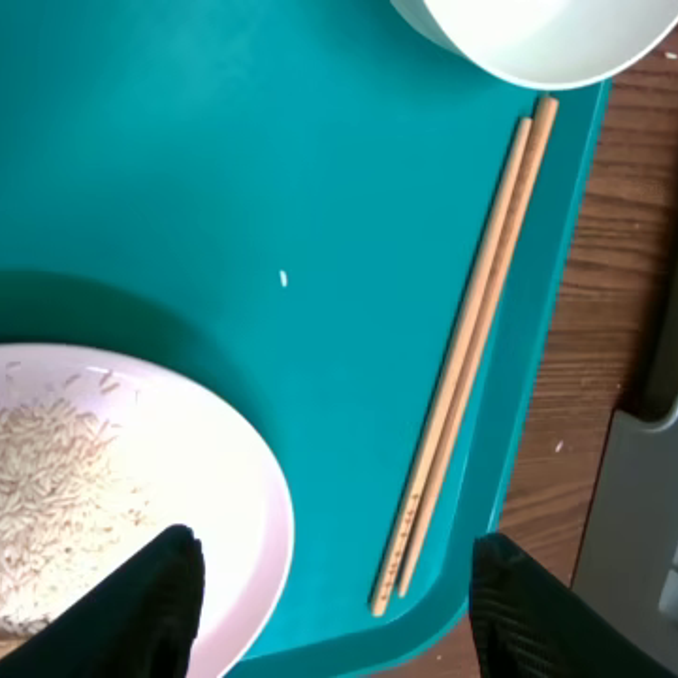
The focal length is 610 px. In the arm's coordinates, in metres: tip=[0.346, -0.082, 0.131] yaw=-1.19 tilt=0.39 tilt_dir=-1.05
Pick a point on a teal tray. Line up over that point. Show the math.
Teal tray: at (55, 170)
Where the gripper would land: (188, 294)
Error right in the picture ≈ -0.035 m
Error up in the picture ≈ 0.043 m
Picture right, in the arm's axes = (cos(yaw), sin(yaw)) = (cos(-1.19), sin(-1.19)) = (0.372, -0.928)
Picture up, in the arm's axes = (-sin(yaw), cos(yaw)) = (0.928, 0.372)
Move = error right × picture right + error up × picture up = -0.035 × (0.372, -0.928) + 0.043 × (0.928, 0.372) = (0.027, 0.048) m
Goal = tip + move = (0.346, -0.082) + (0.027, 0.048) = (0.373, -0.034) m
Length of the move = √(0.027² + 0.048²) = 0.055 m
Lined up to begin with (within 0.02 m)? 0.055 ≥ 0.02, so no
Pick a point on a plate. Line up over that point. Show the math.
Plate: at (217, 481)
Where the gripper would land: (188, 294)
Error right in the picture ≈ 0.004 m
Error up in the picture ≈ -0.075 m
Picture right, in the arm's axes = (cos(yaw), sin(yaw)) = (cos(-1.19), sin(-1.19)) = (0.372, -0.928)
Picture up, in the arm's axes = (-sin(yaw), cos(yaw)) = (0.928, 0.372)
Move = error right × picture right + error up × picture up = 0.004 × (0.372, -0.928) + (-0.075) × (0.928, 0.372) = (-0.068, -0.032) m
Goal = tip + move = (0.346, -0.082) + (-0.068, -0.032) = (0.278, -0.114) m
Length of the move = √((-0.068)² + (-0.032)²) = 0.075 m
Lined up to begin with (within 0.02 m)? 0.075 ≥ 0.02, so no
